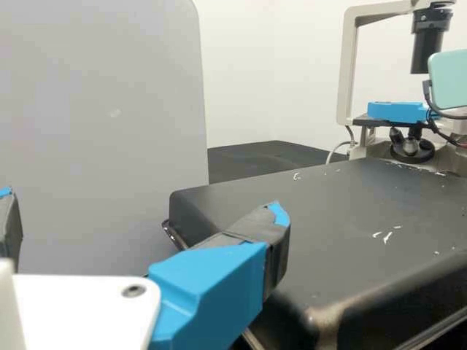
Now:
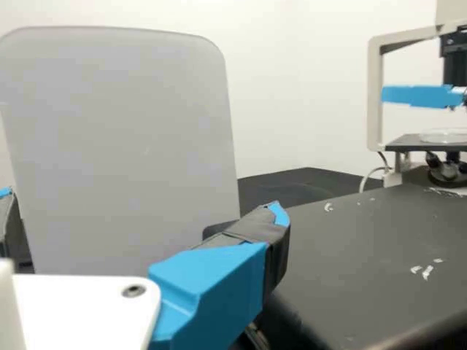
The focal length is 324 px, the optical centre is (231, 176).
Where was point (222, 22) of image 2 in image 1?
out of view
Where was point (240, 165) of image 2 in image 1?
[210, 135]
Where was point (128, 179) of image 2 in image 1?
[92, 140]
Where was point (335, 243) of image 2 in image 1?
[302, 210]
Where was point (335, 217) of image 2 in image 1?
[303, 187]
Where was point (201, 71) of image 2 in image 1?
[174, 28]
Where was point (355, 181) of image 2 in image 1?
[322, 155]
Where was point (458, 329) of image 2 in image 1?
[414, 289]
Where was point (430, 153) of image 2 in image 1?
[395, 129]
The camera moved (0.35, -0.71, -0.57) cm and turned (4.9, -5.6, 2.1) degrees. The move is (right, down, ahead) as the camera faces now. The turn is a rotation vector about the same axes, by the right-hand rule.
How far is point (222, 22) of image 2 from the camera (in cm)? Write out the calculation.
Same point in image 1: out of view, so can't triangulate
Depth ≈ 114.6 cm
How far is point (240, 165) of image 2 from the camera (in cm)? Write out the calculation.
Same point in image 1: (210, 135)
Lens distortion: small
Without the rotation = (210, 135) rotated by (-4.9, 5.6, -2.1) degrees = (241, 163)
Disparity in y = 163 - 165 = -2 px, too small to triangulate
Depth ≈ 125.4 cm
